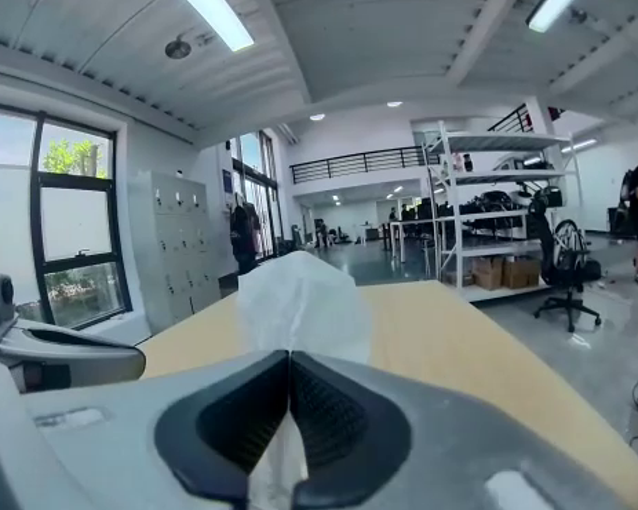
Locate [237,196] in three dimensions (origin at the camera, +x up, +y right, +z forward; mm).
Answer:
(930, -1275, 3063)

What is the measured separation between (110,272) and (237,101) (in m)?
2.58

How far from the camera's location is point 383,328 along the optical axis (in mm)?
559

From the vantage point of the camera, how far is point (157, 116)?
1805 millimetres

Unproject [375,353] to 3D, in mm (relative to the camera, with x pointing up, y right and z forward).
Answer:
(-221, 130, 448)

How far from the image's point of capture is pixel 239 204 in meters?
3.03

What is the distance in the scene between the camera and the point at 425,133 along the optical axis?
415.1cm

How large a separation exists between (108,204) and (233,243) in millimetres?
1811

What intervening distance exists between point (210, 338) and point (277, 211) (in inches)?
174.80

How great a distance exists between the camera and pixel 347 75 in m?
2.01

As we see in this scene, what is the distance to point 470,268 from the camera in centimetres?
227.4

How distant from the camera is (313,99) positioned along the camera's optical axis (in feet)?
7.51

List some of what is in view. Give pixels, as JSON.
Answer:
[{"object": "tissue", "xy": [302, 297]}]

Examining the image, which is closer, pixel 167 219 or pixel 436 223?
pixel 167 219

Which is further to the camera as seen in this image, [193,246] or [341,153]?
[341,153]

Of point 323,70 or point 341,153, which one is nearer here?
point 323,70

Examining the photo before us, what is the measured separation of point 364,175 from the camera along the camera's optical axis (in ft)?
14.64

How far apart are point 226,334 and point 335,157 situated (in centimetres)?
460.7
